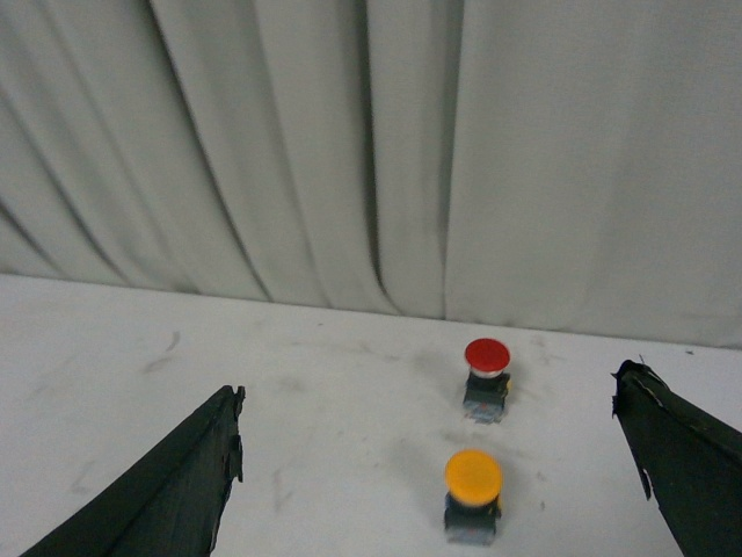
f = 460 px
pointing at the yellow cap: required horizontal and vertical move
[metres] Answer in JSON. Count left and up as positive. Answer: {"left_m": -0.06, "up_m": -0.20}
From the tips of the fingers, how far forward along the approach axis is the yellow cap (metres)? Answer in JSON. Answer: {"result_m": 0.13}
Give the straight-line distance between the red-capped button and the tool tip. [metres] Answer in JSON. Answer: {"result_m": 0.31}
